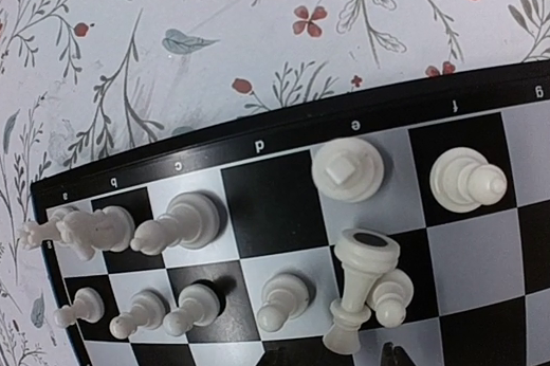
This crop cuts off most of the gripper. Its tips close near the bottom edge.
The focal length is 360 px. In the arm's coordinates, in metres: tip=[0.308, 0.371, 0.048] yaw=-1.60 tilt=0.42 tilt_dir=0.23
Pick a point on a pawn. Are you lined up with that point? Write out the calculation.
Pawn: at (391, 296)
Where the gripper would land: (338, 337)
Error right in the image ~ 0.016 m
Error up in the image ~ 0.018 m
Image right, in the arm's axes = (cos(yaw), sin(yaw)) = (cos(-1.60), sin(-1.60)) = (-0.029, -1.000)
Image up, in the arm's axes = (-sin(yaw), cos(yaw)) = (1.000, -0.029)
Move = error right * image right + error up * image up = 0.016 * (-0.029, -1.000) + 0.018 * (1.000, -0.029) = (0.018, -0.017) m
New position = tip + move = (0.308, 0.371) + (0.018, -0.017) = (0.326, 0.354) m
Distance to move = sqrt(0.018**2 + (-0.017)**2) = 0.025 m
Lined up (within 0.02 m)? 0.025 >= 0.02, so no
